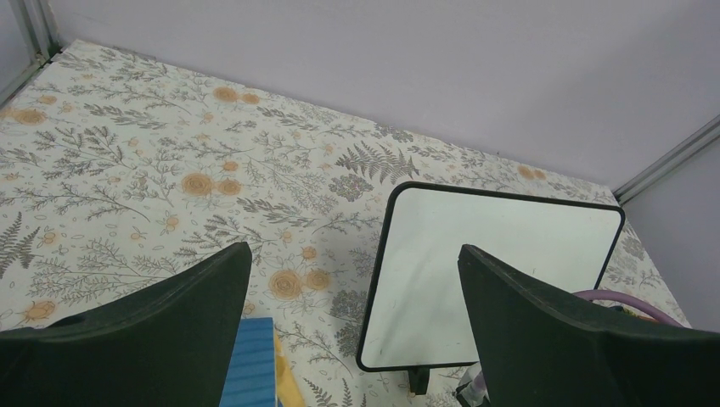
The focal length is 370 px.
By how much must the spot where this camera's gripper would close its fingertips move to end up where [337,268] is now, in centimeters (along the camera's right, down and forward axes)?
(-3.0, 6.1, 33.0)

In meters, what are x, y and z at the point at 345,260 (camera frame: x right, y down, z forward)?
(-0.021, 0.072, 0.491)

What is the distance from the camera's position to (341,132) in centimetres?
65.4

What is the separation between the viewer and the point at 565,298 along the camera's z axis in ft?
0.298

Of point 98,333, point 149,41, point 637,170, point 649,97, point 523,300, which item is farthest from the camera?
point 637,170

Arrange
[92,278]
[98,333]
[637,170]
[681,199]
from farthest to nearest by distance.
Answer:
[637,170] > [681,199] > [92,278] > [98,333]

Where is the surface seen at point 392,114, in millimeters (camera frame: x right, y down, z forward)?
(59, -178, 704)

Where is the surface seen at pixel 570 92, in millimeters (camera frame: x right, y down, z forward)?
(387, -212, 670)

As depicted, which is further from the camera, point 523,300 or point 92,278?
point 92,278

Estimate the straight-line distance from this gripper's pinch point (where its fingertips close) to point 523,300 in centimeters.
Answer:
7.2

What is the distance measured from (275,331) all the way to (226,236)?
13.5 cm

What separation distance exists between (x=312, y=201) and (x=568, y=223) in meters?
0.330

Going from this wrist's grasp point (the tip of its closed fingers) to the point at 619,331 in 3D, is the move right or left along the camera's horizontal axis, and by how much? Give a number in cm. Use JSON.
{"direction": "right", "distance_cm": 4.8}

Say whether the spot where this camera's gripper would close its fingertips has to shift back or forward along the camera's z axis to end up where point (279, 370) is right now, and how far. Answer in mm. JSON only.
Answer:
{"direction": "forward", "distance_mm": 218}

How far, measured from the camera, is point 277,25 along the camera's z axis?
569 mm

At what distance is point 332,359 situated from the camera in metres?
0.405

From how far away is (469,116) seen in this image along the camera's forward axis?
0.709 meters

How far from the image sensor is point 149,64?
23.39 inches

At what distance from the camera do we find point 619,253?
2.336 feet

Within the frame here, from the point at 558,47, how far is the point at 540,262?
0.399 meters

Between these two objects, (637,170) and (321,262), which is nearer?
(321,262)

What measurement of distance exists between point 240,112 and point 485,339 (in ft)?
1.875

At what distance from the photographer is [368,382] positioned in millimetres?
402

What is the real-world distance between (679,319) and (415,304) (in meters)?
0.597

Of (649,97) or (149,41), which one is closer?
(149,41)

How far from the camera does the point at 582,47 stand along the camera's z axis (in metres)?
0.602

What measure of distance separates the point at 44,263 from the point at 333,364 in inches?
12.41
